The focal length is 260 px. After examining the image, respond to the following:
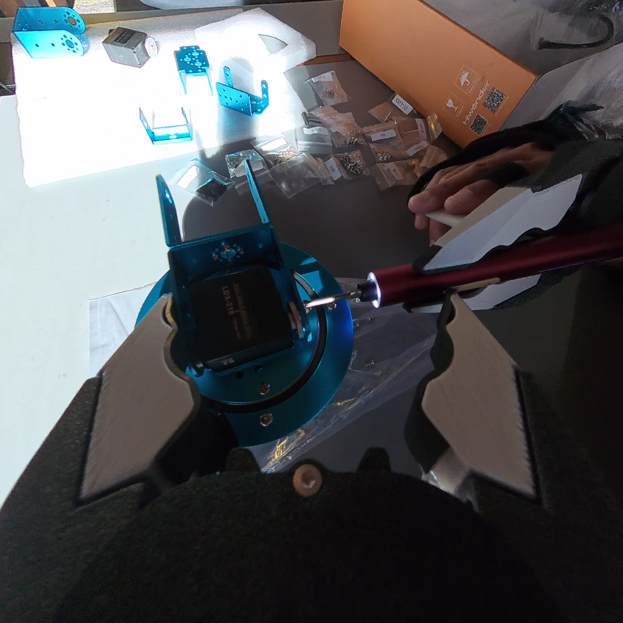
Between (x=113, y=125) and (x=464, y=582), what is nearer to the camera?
(x=464, y=582)

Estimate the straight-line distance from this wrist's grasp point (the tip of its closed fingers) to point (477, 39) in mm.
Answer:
320

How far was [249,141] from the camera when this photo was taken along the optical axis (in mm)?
305

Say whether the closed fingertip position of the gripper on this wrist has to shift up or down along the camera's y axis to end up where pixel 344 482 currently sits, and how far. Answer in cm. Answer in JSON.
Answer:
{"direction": "down", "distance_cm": 4.8}

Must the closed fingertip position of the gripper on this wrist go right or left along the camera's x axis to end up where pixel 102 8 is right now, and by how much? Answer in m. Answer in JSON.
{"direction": "left", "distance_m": 1.382}

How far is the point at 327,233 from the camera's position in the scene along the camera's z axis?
265mm

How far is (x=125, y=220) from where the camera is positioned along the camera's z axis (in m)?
0.255

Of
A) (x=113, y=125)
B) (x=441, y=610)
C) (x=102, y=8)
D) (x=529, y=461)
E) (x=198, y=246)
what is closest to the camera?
(x=441, y=610)

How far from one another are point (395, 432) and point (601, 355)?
0.206 m

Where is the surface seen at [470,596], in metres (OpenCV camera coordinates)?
(0.023, 0.042, 0.038)

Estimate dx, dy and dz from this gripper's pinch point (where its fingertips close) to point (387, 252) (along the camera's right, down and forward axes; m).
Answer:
(0.075, -0.044, 0.108)

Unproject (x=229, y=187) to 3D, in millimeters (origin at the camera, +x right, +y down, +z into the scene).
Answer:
(-87, -132, 278)

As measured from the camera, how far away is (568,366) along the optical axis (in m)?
0.229

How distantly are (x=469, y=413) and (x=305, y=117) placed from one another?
36.2 centimetres

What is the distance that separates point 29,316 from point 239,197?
208 mm

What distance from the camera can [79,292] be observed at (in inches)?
8.85

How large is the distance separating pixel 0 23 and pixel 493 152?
640 millimetres

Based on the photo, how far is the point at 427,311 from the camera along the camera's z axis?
14.8 centimetres

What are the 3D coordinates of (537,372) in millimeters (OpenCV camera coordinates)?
(195, 52, 225)

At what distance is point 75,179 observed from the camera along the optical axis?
10.54 inches

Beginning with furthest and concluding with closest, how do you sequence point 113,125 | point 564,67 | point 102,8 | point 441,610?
point 102,8
point 113,125
point 564,67
point 441,610

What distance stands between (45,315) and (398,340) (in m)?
0.296

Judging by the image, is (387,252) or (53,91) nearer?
(387,252)

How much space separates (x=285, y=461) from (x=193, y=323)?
12.7 centimetres

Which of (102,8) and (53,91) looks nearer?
(53,91)

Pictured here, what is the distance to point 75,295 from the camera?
223mm

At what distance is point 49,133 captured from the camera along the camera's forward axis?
28.6 centimetres
